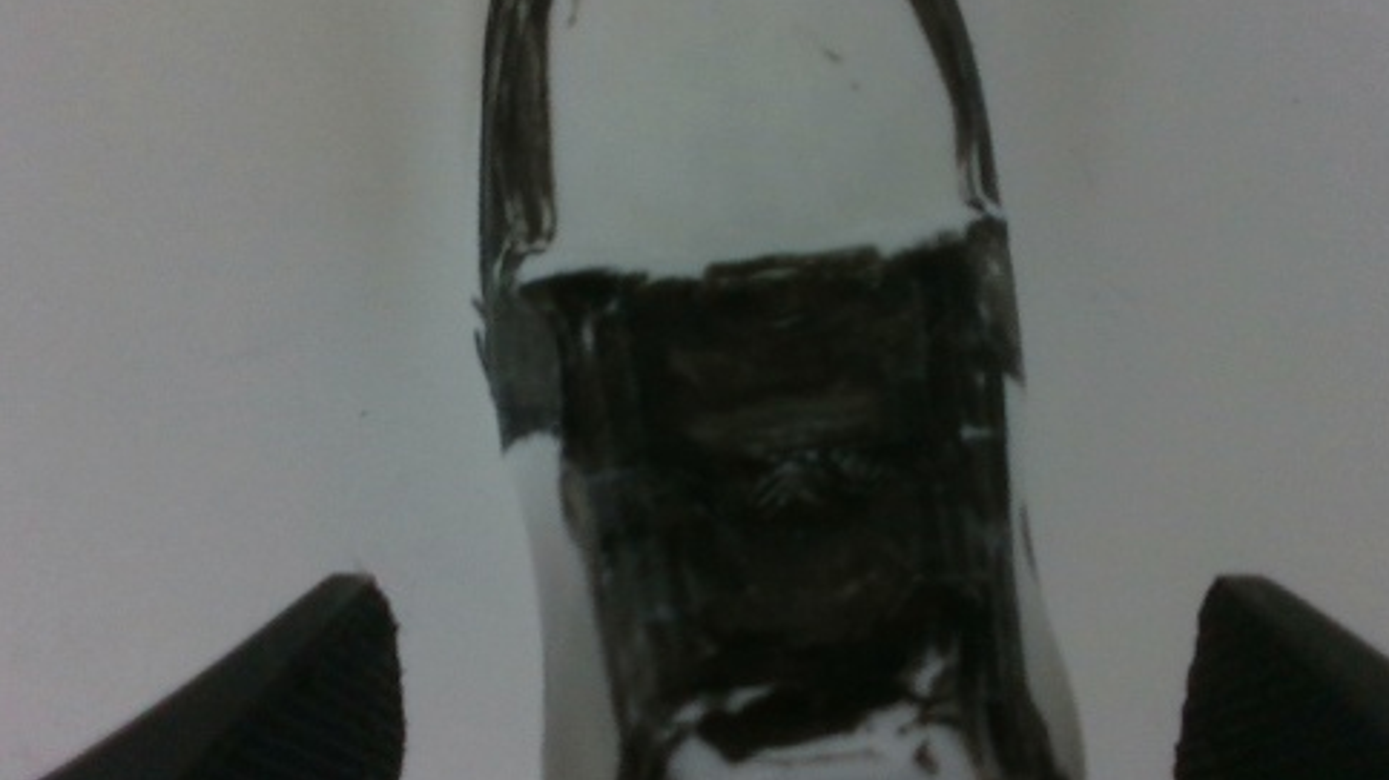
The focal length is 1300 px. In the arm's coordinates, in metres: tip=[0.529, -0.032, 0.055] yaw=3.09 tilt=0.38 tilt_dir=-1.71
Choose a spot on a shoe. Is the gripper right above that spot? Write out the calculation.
Shoe: pixel (773, 351)
Going straight down, the gripper lands at: (801, 664)
Gap right in the picture: about -0.004 m
Gap up in the picture: about 0.028 m
Picture right, in the arm's axes = (cos(yaw), sin(yaw)) = (cos(3.09), sin(3.09)) = (-0.999, 0.052)
Picture up, in the arm's axes = (-sin(yaw), cos(yaw)) = (-0.052, -0.999)
Move = gap right * picture right + gap up * picture up = -0.004 * (-0.999, 0.052) + 0.028 * (-0.052, -0.999) = (0.003, -0.028) m
New position = tip + move = (0.529, -0.032) + (0.003, -0.028) = (0.532, -0.060) m
Length of the move = sqrt(0.003^2 + (-0.028)^2) = 0.028 m
Lined up (within 0.02 m)? 0.028 >= 0.02, so no
